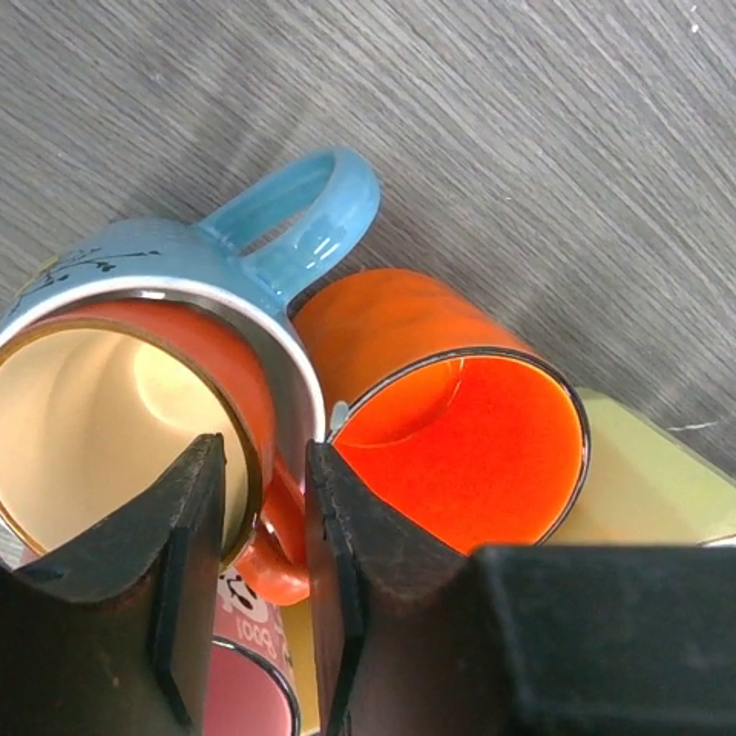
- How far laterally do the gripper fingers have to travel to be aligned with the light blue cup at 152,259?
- For the light blue cup at 152,259: 0.9 inches to the left.
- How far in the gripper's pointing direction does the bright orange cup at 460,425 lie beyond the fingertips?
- 2.7 inches in the pointing direction.
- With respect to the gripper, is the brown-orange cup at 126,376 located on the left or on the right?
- From what I can see, left.
